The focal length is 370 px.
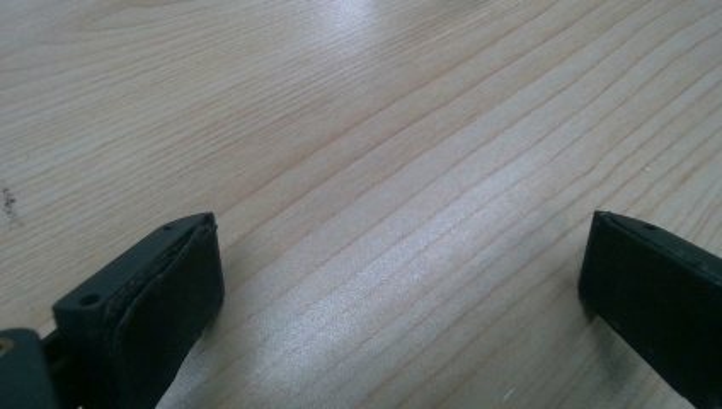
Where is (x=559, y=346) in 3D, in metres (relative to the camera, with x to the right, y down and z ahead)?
(0.050, 0.036, 0.093)

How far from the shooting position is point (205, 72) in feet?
0.439

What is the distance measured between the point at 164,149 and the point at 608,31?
16.8 centimetres

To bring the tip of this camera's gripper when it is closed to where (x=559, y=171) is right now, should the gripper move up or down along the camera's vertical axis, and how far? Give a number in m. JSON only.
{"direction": "up", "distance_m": 0.018}

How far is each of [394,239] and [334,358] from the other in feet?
0.116

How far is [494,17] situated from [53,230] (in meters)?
0.169

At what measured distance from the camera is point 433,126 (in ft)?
0.402

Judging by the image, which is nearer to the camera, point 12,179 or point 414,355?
point 414,355

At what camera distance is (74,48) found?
0.459 ft

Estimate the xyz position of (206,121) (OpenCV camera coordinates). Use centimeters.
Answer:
(-5.2, -2.8, 12.4)

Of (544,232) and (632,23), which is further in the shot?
(632,23)

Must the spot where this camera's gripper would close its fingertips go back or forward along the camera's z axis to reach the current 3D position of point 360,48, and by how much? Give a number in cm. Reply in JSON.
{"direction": "forward", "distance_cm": 2.4}

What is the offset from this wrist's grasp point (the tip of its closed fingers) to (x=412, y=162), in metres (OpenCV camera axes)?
(0.007, -0.021, 0.003)

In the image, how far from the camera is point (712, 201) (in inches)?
4.31

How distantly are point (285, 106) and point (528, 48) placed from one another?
0.304 feet

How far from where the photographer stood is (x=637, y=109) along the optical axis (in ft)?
0.408

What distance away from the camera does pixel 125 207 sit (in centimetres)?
11.1

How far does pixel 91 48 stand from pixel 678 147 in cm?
21.0

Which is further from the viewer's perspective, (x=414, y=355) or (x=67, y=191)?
(x=67, y=191)

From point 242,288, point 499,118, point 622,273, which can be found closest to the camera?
point 622,273

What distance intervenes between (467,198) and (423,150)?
21mm

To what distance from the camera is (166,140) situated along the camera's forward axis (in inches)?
4.77

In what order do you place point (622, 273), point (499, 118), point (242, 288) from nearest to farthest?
point (622, 273) → point (242, 288) → point (499, 118)

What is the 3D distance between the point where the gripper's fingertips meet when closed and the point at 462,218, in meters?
0.021

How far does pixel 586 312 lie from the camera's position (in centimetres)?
9.6

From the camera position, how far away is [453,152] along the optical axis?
4.64 inches

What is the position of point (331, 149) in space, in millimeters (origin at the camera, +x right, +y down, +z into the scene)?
(-10, -18, 119)
